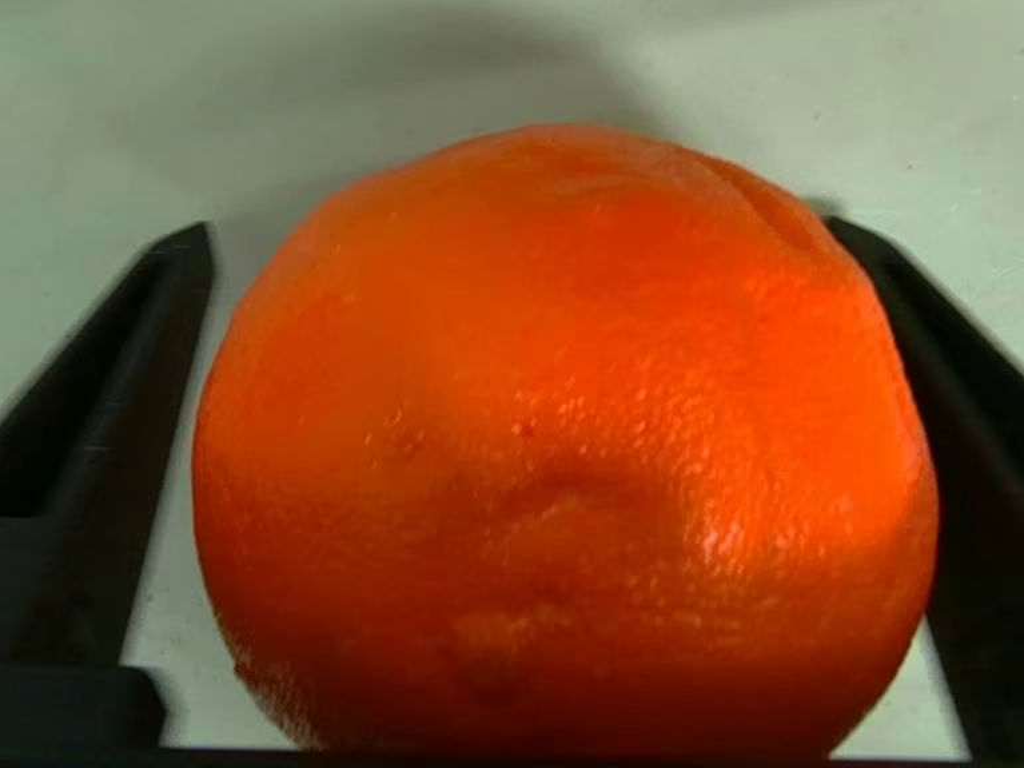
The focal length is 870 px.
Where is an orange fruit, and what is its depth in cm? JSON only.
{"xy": [565, 482], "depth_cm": 6.0}
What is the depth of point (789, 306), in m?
0.066
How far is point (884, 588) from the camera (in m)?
0.064
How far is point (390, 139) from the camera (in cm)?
12.7
